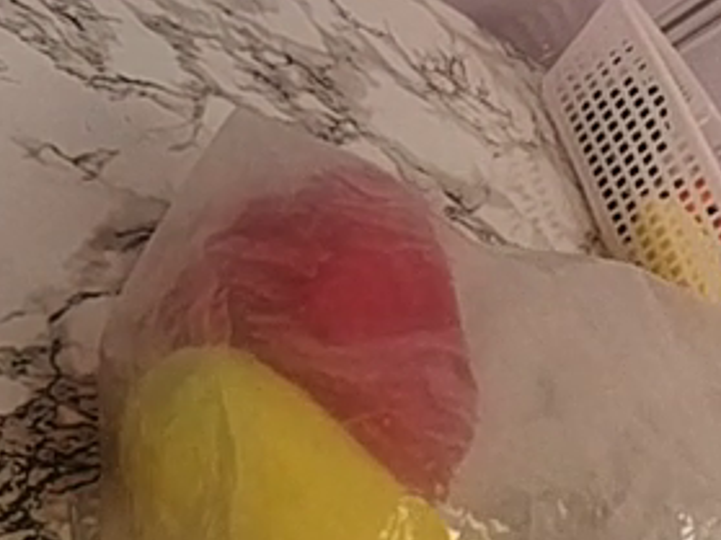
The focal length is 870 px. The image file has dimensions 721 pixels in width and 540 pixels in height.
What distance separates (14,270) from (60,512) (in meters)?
0.062

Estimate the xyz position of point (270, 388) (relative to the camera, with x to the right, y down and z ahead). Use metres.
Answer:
(-0.020, 0.026, 0.192)

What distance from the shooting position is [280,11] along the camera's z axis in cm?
39.3

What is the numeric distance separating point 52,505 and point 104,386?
35mm

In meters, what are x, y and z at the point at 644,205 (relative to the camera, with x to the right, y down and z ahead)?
(0.196, -0.045, 0.578)

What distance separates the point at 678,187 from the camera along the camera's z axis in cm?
55.5

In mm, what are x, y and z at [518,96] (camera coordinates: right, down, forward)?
(117, -128, 632)

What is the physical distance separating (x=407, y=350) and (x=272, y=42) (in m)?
0.205

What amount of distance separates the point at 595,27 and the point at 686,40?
24.0 cm

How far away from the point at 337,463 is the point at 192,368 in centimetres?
4.1

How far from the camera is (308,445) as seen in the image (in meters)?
0.183

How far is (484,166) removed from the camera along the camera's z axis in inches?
19.57

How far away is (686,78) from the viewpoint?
2.509ft

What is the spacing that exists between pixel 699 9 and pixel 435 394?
2.403 ft

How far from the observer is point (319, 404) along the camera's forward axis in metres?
0.195

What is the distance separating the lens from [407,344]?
0.212m

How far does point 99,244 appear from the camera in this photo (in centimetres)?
23.0

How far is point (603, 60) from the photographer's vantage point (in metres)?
0.630
